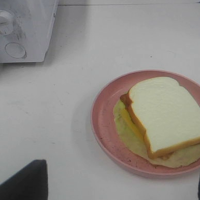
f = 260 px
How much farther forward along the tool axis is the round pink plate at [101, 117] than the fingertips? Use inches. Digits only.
11.8
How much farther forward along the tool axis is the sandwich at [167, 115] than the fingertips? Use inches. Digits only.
10.0
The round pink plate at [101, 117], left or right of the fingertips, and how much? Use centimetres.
left by 3.1
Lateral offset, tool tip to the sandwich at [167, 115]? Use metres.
right by 0.070
